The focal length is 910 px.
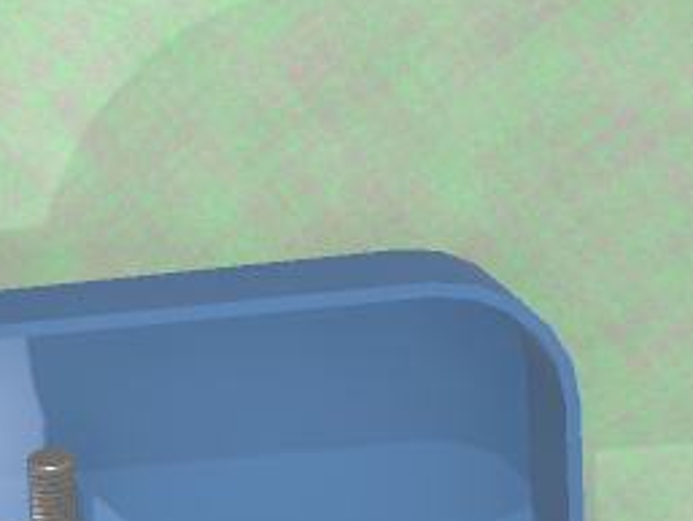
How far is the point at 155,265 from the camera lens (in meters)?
0.150

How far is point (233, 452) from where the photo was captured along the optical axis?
0.516 feet

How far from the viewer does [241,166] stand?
148mm

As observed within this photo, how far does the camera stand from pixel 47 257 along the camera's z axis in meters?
0.146

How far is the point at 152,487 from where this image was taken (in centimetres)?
15.6

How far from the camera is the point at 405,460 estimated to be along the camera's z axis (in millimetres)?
162
